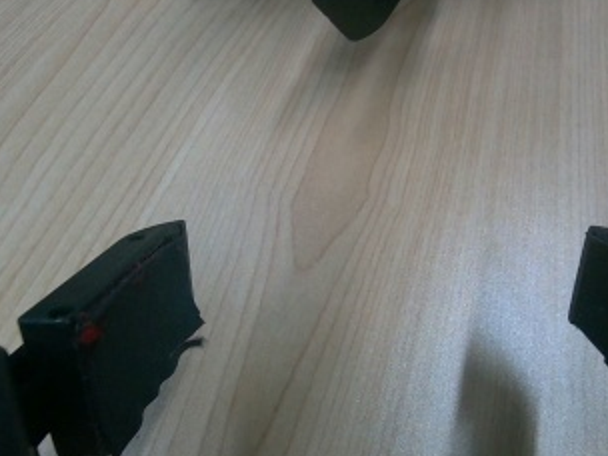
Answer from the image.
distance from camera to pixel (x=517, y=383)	11 cm.
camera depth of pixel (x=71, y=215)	14 cm.
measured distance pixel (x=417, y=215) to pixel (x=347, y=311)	4 cm.
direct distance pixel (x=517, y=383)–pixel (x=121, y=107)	16 cm.
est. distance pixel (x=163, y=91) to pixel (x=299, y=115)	5 cm.
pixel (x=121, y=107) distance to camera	17 cm.
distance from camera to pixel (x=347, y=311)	12 cm.
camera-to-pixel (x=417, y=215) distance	14 cm.
